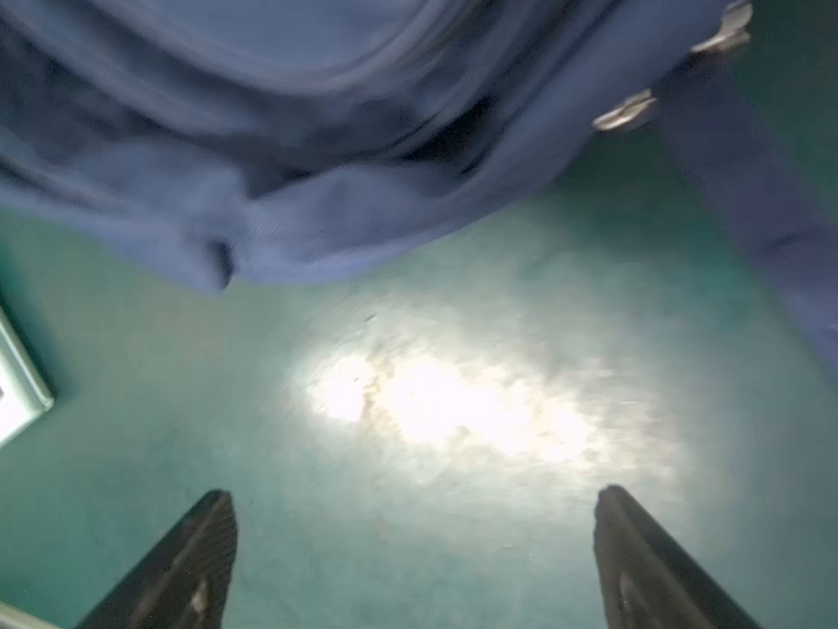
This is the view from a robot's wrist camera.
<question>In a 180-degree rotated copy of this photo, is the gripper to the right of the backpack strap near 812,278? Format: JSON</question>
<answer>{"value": "yes"}</answer>
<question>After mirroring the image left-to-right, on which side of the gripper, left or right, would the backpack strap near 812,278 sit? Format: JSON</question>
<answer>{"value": "left"}</answer>
